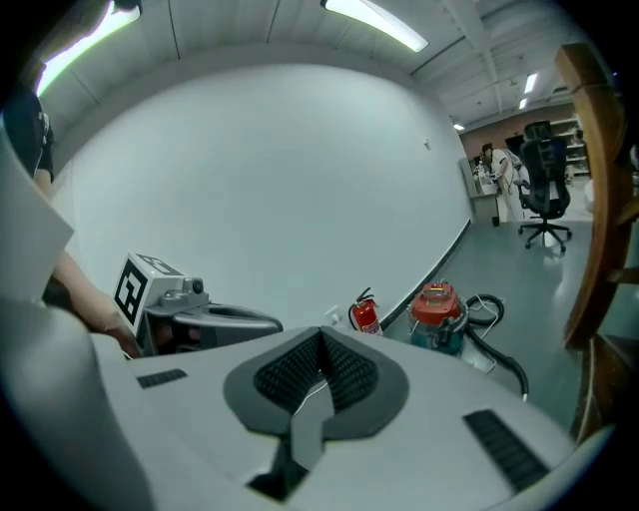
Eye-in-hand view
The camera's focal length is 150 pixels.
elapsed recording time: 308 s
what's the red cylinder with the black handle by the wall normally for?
Putting out fires
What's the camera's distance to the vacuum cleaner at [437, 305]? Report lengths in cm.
53.7
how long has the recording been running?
The recording has been running for 308 s.
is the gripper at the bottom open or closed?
Looks closed or nearly closed
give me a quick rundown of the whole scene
Wrist or handheld gripper view of an indoor workspace with a big blank white wall and a grey-green floor. Floor items along the wall include a fire extinguisher and a red vacuum with a black hose, with an office chair and a person further back on the right. Someone's arm is at the left next to a device with a black-and-white marker cube, and a curved wooden piece is at the right edge.
